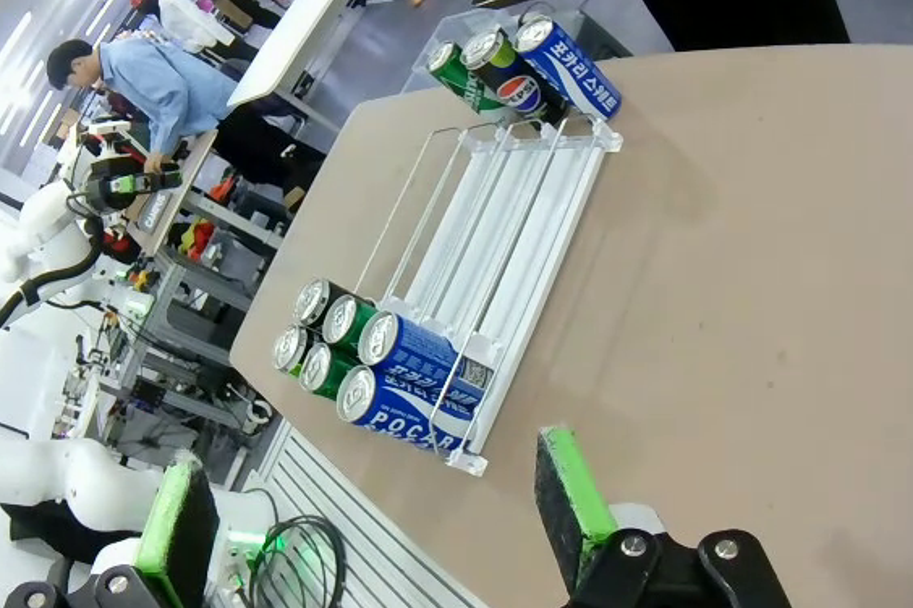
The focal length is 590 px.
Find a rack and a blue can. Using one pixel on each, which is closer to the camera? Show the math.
Rack: at (476, 269), depth ~ 67.4 cm
Blue can: at (399, 348), depth ~ 50.4 cm
Compare the depths: 50.4 < 67.4
Answer: blue can
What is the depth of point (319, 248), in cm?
101.7
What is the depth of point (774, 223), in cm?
42.3
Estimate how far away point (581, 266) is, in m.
0.566
